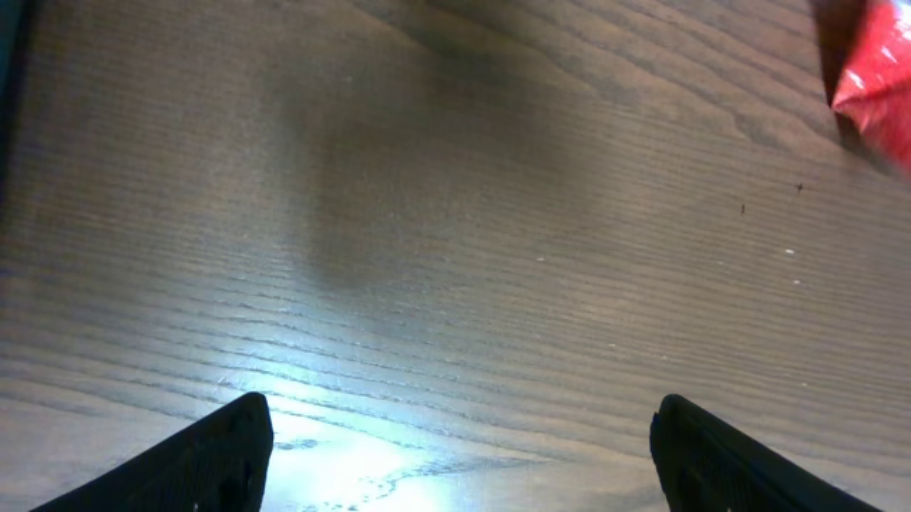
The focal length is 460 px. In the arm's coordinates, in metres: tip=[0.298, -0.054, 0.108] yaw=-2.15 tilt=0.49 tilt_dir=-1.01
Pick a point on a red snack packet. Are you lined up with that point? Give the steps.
Red snack packet: at (871, 100)
Where the gripper would land: (398, 326)
Offset right in the image ≈ 0.265 m
Offset up in the image ≈ 0.123 m
Image right, in the arm's axes = (cos(yaw), sin(yaw)) = (cos(-2.15), sin(-2.15)) = (-0.547, -0.837)
Image up, in the arm's axes = (-sin(yaw), cos(yaw)) = (0.837, -0.547)
Move = offset right × image right + offset up × image up = 0.265 × (-0.547, -0.837) + 0.123 × (0.837, -0.547) = (-0.042, -0.289) m
Goal = tip + move = (0.298, -0.054) + (-0.042, -0.289) = (0.256, -0.343) m
Length of the move = √((-0.042)² + (-0.289)²) = 0.292 m
Lined up (within 0.02 m)? 0.292 ≥ 0.02, so no
